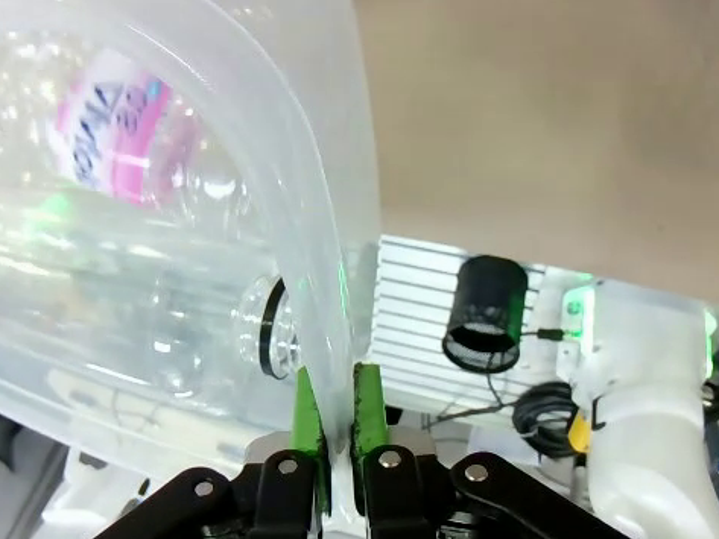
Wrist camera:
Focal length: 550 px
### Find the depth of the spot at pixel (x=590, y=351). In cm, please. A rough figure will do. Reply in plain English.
Its depth is about 50 centimetres.

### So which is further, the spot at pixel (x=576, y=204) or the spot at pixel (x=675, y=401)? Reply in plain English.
Farther: the spot at pixel (x=675, y=401)

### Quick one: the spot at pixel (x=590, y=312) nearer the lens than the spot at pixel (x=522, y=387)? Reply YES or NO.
YES

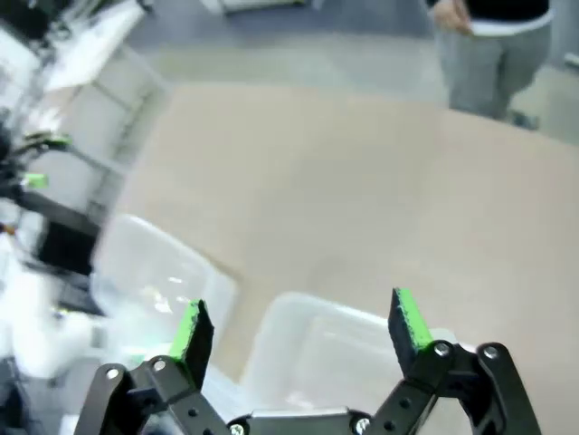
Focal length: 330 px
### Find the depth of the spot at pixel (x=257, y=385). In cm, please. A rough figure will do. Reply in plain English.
Its depth is about 46 centimetres.

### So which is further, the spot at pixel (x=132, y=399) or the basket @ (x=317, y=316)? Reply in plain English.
Farther: the basket @ (x=317, y=316)

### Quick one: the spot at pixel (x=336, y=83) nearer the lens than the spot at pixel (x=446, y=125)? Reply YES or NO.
NO

